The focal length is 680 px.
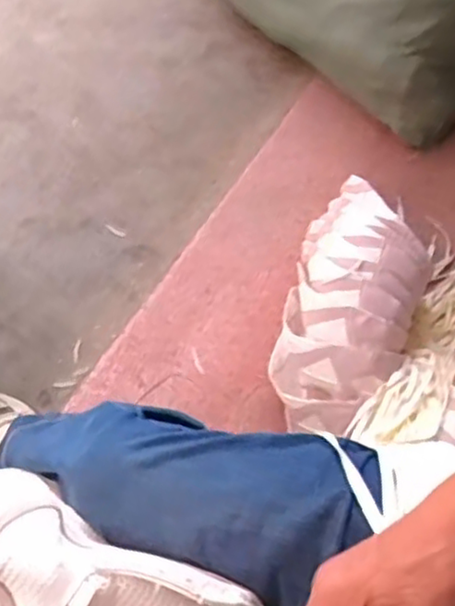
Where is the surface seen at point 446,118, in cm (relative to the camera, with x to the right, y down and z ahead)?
(36.7, -30.9, 112.8)

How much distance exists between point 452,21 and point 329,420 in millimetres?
672

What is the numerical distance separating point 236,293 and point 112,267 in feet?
0.635

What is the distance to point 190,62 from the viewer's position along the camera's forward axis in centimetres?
128.6

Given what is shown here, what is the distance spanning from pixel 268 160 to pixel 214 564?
804 millimetres

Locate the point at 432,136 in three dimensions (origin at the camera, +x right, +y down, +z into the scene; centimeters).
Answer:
(34.2, -27.9, 112.4)

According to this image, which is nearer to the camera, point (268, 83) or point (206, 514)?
point (206, 514)

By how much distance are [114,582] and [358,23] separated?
918mm

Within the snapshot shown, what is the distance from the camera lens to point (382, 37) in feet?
3.408

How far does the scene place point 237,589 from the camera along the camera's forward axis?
1.388 feet

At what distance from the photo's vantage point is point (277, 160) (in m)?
1.140

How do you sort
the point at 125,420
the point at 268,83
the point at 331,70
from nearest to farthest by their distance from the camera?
the point at 125,420 → the point at 331,70 → the point at 268,83

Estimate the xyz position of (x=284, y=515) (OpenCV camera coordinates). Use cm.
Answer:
(3.7, 13.8, 44.4)

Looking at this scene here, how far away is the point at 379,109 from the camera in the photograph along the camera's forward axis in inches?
45.55

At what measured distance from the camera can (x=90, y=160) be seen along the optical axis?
1163 millimetres

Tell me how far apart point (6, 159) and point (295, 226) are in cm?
50.3

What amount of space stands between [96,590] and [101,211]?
77.1 cm

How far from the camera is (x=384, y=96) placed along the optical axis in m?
1.127

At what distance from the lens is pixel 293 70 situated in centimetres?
125.0

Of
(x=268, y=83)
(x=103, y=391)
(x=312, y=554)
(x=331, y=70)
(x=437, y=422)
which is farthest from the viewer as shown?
(x=268, y=83)

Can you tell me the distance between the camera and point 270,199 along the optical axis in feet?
3.668

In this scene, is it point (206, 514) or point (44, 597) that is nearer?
point (44, 597)

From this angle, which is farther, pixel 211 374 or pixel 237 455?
pixel 211 374
